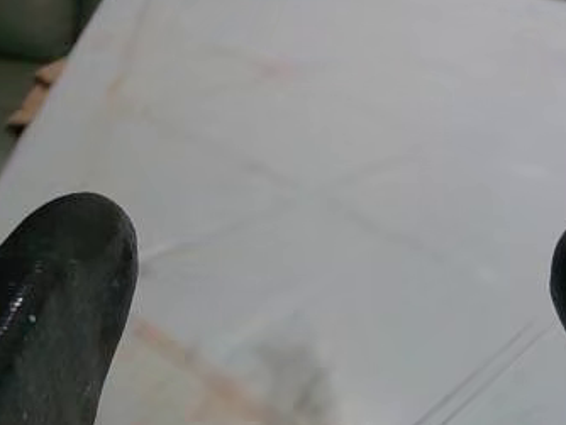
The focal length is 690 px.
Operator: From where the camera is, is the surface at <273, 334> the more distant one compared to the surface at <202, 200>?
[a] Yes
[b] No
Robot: [b]
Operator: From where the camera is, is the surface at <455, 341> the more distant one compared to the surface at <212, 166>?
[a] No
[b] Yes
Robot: [a]
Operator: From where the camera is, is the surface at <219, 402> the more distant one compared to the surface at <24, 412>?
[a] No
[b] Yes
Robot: [b]
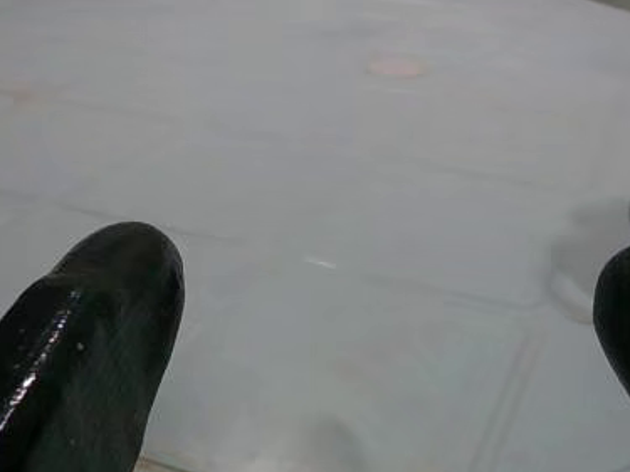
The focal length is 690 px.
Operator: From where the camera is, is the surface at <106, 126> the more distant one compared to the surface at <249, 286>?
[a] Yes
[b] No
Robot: [a]
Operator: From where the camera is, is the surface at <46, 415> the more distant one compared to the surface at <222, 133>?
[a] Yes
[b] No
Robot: [b]
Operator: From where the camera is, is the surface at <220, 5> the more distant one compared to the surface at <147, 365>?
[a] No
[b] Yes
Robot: [b]
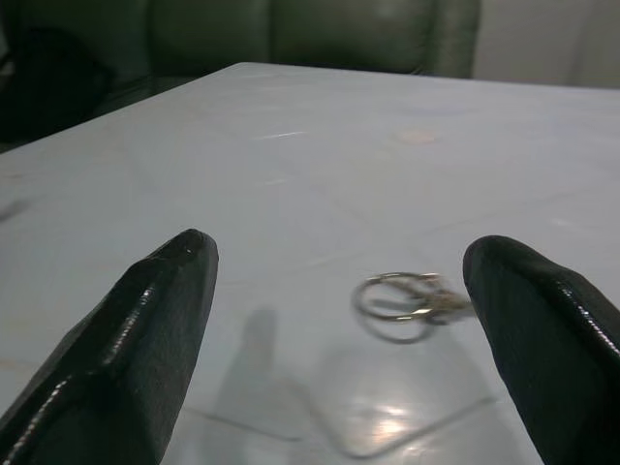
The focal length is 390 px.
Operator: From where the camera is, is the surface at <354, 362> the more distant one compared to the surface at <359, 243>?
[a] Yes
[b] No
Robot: [b]
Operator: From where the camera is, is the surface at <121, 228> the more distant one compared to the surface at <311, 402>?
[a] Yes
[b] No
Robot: [a]
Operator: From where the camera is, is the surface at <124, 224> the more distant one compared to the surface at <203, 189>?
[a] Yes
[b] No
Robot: [b]
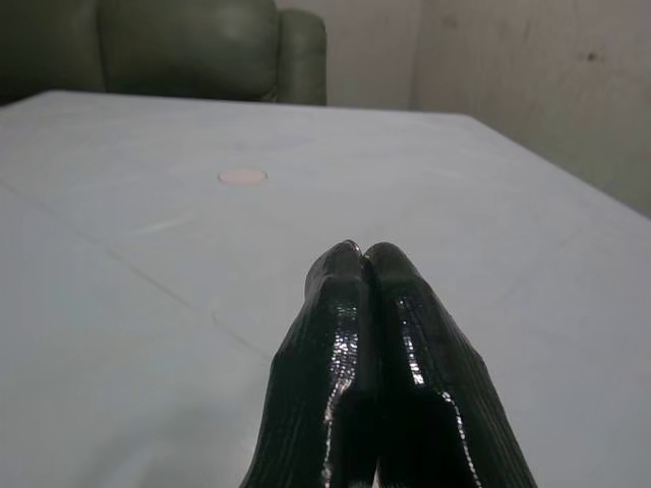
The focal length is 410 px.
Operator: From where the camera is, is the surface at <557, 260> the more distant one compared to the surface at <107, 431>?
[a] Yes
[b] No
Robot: [a]
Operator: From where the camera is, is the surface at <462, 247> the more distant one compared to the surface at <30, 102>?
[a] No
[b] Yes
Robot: [a]
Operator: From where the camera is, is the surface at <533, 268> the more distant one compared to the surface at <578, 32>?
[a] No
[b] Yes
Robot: [a]
